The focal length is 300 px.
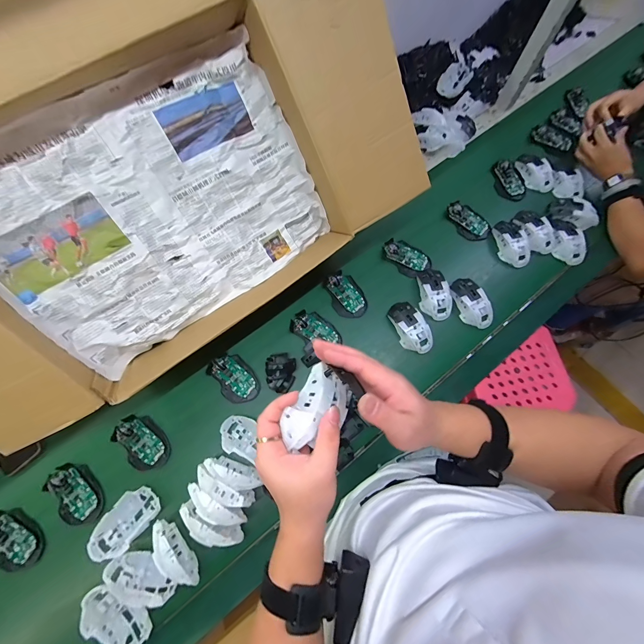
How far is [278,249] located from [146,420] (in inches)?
16.65

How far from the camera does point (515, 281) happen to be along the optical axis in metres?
0.679

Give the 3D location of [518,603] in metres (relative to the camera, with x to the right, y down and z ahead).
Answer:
(0.132, 0.189, 0.204)

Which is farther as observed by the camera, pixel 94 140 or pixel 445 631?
pixel 94 140

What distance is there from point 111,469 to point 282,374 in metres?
0.357

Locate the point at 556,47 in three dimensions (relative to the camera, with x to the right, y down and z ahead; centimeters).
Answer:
(71.4, -83.5, 92.4)

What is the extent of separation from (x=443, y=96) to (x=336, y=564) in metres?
1.069

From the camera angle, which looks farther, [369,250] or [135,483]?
[369,250]

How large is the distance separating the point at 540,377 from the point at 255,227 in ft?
2.926

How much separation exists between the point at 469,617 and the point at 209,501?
41.1 cm

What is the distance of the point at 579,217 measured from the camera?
0.698 metres

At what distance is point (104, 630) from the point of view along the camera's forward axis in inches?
18.85

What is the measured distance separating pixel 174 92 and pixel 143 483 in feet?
2.146

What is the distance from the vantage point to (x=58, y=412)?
0.449 m

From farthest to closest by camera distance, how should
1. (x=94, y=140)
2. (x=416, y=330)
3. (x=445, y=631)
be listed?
(x=416, y=330)
(x=94, y=140)
(x=445, y=631)

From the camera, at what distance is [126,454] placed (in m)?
0.569

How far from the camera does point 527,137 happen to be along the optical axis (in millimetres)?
805

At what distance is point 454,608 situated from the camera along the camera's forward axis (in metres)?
0.224

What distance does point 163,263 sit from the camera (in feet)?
1.713

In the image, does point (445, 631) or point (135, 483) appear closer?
point (445, 631)

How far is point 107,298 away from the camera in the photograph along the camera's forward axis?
0.490 metres

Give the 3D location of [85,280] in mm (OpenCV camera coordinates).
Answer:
(-371, -65, 476)

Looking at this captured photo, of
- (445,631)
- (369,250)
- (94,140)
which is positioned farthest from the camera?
(369,250)
